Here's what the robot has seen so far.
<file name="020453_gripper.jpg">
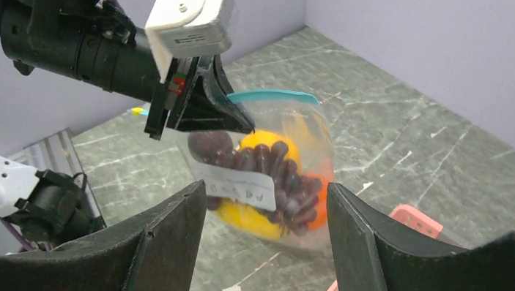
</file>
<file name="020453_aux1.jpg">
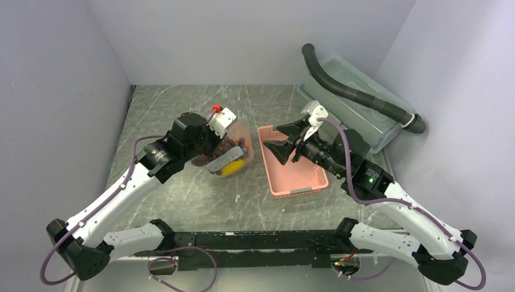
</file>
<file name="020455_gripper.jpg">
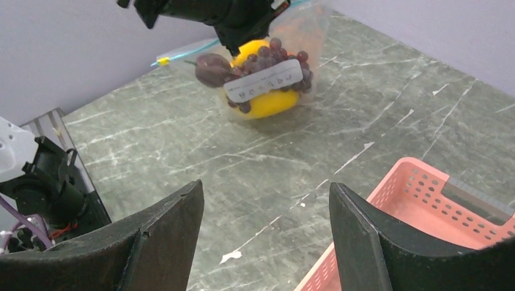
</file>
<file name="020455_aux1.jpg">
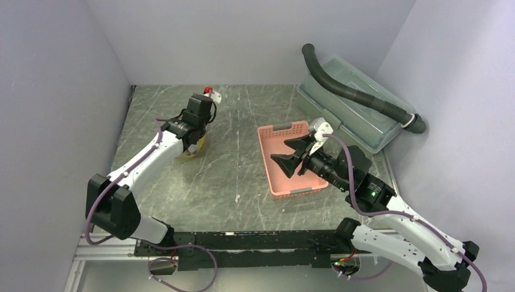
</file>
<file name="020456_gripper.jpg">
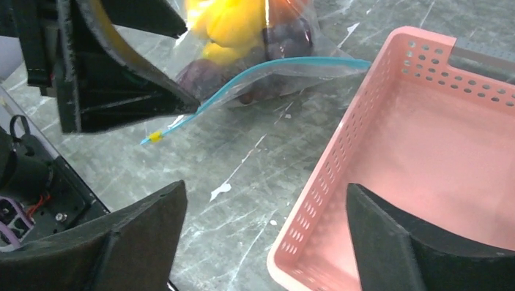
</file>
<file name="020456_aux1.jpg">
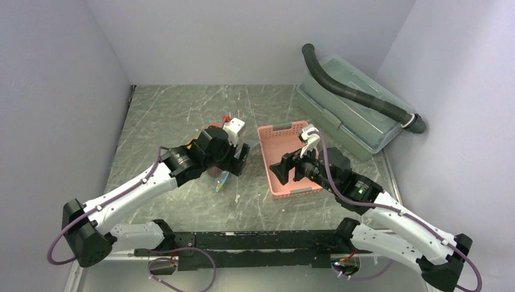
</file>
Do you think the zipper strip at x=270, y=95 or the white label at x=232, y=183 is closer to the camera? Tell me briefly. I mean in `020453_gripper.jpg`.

The zipper strip is closer.

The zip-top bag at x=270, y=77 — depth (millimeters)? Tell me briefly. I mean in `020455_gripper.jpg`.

It's about 503 mm away.

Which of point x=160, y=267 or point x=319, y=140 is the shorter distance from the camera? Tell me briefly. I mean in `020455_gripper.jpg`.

The closer one is point x=160, y=267.

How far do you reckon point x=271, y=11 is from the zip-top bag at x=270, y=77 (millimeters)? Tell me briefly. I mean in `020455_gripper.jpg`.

Around 162 mm.

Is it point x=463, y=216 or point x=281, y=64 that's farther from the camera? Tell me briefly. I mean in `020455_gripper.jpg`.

Point x=281, y=64 is farther.

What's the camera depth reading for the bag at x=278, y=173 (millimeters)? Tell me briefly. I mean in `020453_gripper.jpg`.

Looks like 342 mm.

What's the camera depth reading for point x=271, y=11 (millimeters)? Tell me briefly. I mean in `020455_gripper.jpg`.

It's 346 mm away.

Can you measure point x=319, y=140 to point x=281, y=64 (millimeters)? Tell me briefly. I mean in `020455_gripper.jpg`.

My estimate is 159 mm.

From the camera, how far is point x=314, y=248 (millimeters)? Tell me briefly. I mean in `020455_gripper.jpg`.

Roughly 452 mm.

